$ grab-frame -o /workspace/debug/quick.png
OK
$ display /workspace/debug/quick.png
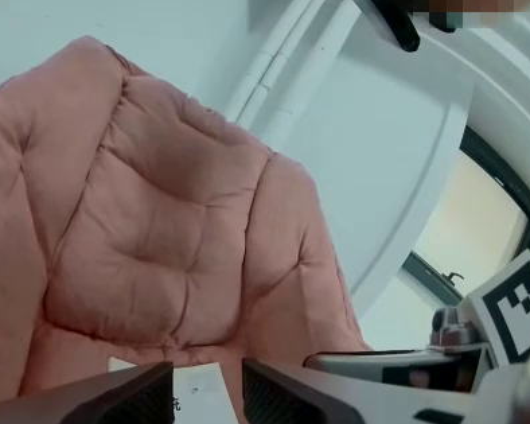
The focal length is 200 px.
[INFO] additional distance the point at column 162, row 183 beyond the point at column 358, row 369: 23.5 cm
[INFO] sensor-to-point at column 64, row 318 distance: 15.3 cm
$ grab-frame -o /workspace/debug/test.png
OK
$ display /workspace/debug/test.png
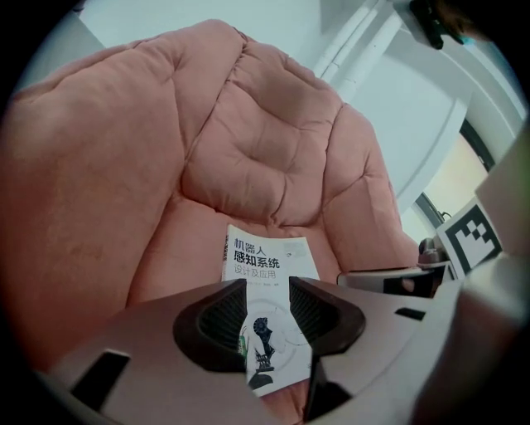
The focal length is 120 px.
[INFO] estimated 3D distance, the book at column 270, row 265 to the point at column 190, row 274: 13.6 cm
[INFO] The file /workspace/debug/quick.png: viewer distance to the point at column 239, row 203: 45.9 cm
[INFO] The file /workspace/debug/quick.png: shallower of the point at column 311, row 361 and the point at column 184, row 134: The point at column 311, row 361
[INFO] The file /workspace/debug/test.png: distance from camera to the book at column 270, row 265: 21.9 cm
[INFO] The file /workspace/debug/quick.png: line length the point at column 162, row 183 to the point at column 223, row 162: 13.7 cm
